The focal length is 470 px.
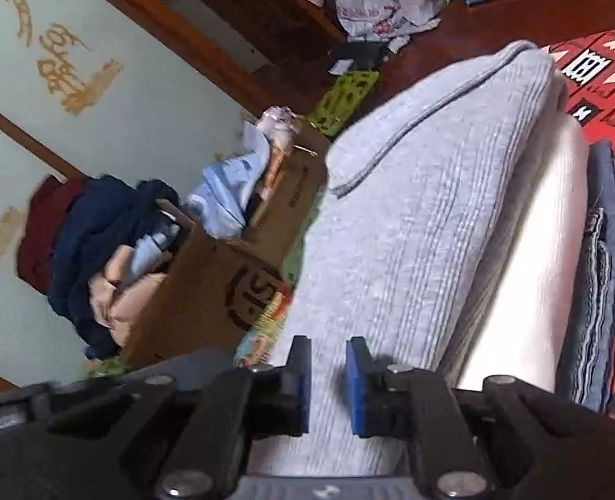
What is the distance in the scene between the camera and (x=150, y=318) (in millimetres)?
1033

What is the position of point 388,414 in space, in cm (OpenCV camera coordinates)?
(1.6, 3.4, 9.1)

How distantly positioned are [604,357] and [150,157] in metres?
1.305

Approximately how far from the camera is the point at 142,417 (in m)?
0.071

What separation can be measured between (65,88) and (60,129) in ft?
0.386

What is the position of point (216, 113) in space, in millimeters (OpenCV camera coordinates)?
(-283, -422, 1392)

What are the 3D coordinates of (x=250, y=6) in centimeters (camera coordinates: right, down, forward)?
(-29.5, -120.6, 209.7)

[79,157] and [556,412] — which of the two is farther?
[79,157]

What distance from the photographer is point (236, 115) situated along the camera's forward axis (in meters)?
1.426

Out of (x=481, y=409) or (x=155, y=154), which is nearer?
(x=481, y=409)

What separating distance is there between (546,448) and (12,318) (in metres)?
1.432

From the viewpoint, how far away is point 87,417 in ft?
0.237

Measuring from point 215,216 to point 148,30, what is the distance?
61.7cm

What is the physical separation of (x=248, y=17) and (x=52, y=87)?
4.283ft

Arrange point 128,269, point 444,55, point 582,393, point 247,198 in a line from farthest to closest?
point 444,55 > point 247,198 > point 128,269 > point 582,393

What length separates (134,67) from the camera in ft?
4.064

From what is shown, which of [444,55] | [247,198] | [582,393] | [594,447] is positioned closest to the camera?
[594,447]

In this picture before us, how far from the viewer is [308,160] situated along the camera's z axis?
4.002 ft

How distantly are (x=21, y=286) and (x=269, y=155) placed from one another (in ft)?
2.644

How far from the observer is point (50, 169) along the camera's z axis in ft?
3.754

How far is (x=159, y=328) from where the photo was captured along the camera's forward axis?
1053mm

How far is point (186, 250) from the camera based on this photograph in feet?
3.468

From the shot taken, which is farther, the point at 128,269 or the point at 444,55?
the point at 444,55
